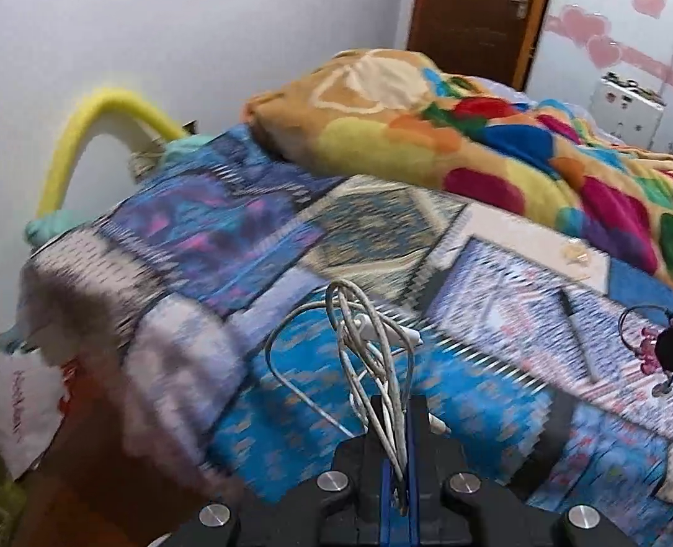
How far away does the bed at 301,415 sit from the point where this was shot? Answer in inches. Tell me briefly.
The bed at 301,415 lies at roughly 11.9 inches from the camera.
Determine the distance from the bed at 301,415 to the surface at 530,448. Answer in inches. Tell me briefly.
Going straight from the bed at 301,415 to the surface at 530,448 covers 7.8 inches.
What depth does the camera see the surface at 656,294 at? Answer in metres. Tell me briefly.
The surface at 656,294 has a depth from the camera of 0.396 metres.
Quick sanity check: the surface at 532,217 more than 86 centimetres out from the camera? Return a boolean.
false
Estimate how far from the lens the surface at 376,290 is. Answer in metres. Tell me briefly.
Along the camera's viewing axis, the surface at 376,290 is 0.391 metres out.
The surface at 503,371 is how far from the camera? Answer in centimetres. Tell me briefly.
Looking through the camera, the surface at 503,371 is about 31.2 centimetres away.
